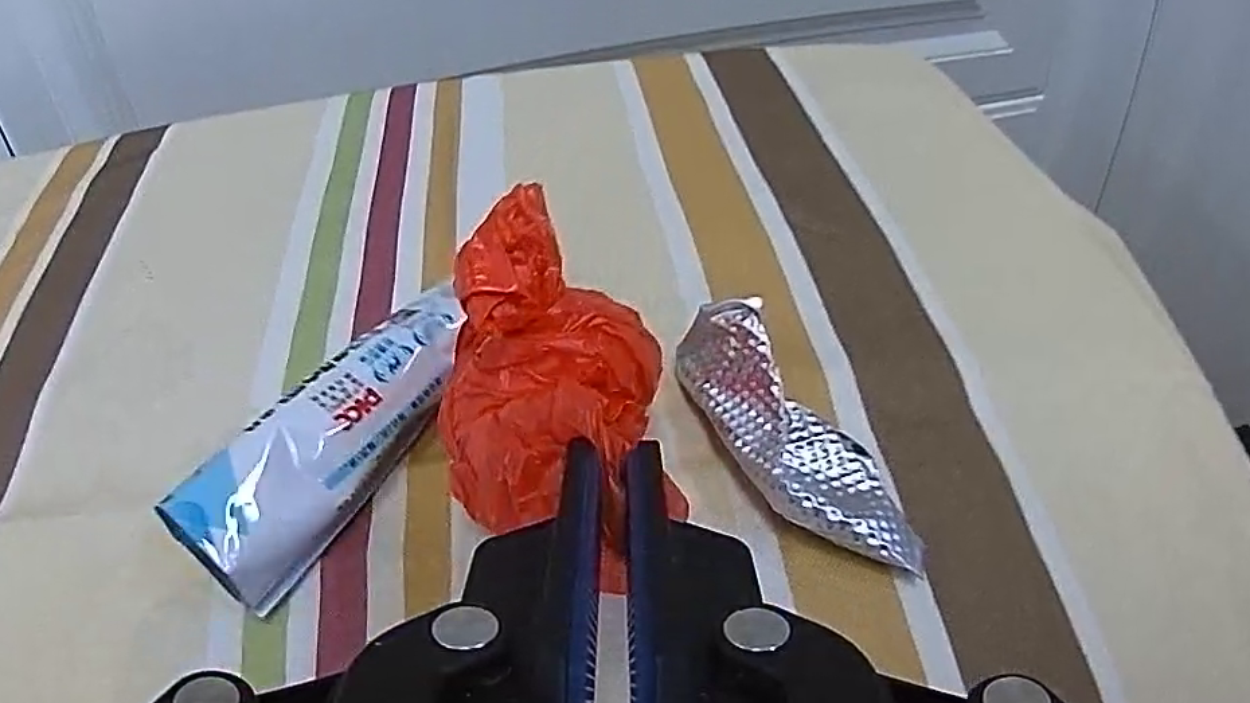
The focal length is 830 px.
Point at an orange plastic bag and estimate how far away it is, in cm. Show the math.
Position in the image: (557, 362)
Edge pixels: (451, 374), (653, 394)
Size in pixels = √((653 - 451)² + (394 - 374)²) = 203 px
Actual size ≈ 3.8 cm
Distance from the camera = focal length · actual size / size in pixels = 830 · 3.8 / 203 = 15.5 cm
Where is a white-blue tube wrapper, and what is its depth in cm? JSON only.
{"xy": [258, 514], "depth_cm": 16.9}
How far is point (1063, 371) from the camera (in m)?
0.212
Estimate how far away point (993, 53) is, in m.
0.589
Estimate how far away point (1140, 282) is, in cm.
24.1
